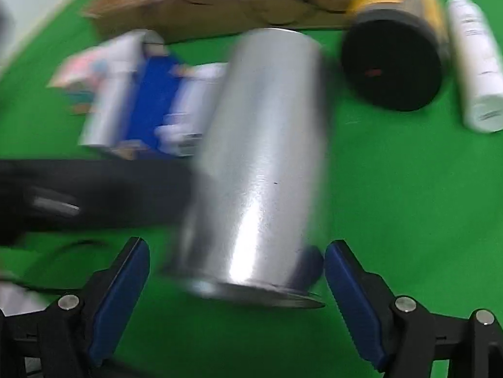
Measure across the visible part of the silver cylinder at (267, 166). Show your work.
True size ≈ 6.5 cm
Edge pixels: (194, 162), (324, 170)
Size in the image = sqrt((324 - 194)^2 + (170 - 162)^2) = 130 px
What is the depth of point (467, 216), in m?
0.16
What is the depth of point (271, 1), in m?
0.27
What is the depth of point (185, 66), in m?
0.29
